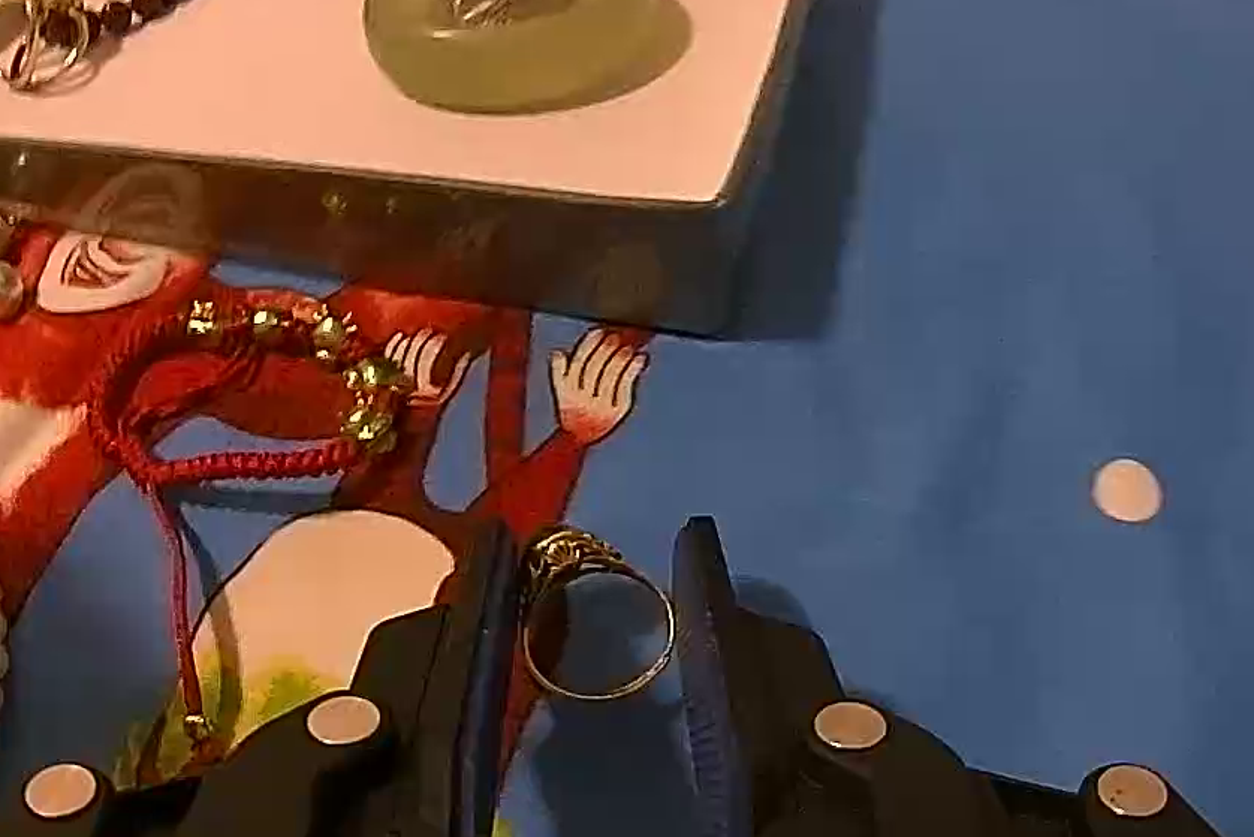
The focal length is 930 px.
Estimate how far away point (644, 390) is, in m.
0.16
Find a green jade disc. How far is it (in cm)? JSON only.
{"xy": [563, 53], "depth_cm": 21.3}
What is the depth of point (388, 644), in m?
0.09
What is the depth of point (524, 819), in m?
0.11
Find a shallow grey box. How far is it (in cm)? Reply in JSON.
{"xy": [247, 128], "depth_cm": 22.7}
